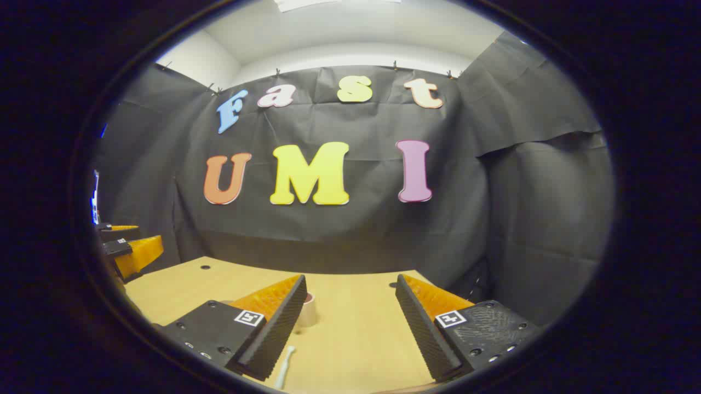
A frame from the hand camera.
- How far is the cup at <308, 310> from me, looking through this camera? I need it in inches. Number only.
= 12.4
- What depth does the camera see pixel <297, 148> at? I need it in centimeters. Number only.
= 75.1
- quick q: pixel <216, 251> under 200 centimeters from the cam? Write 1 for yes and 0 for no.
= 1
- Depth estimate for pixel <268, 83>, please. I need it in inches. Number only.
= 30.2
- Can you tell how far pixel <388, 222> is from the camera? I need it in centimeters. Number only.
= 70.3
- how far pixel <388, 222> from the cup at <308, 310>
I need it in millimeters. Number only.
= 493
